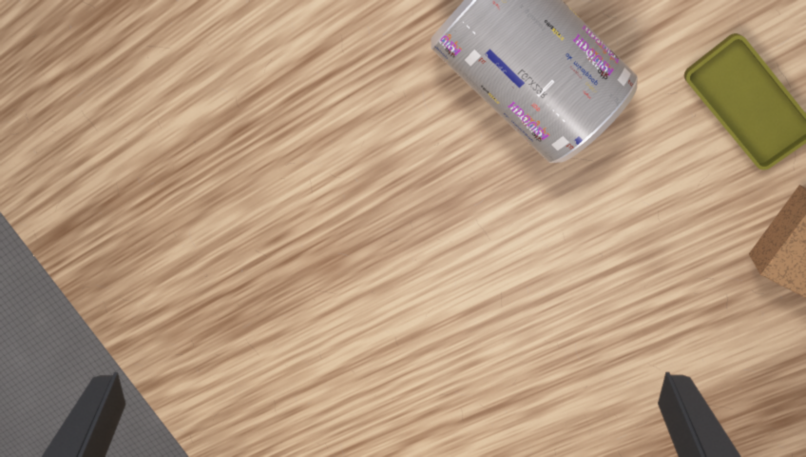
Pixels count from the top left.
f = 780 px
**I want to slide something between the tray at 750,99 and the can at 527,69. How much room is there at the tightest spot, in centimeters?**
3.7

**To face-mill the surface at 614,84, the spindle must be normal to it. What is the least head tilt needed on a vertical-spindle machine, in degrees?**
46

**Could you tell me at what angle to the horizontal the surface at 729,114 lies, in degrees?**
0

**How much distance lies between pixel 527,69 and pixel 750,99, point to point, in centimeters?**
15.8

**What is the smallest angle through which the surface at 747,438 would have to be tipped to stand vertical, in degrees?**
90

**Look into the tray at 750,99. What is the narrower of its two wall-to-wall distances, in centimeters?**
3.7

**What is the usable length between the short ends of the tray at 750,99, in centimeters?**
7.8

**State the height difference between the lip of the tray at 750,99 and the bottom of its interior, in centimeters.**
0.8

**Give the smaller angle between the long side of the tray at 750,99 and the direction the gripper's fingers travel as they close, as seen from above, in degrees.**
46

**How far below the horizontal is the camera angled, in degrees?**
66

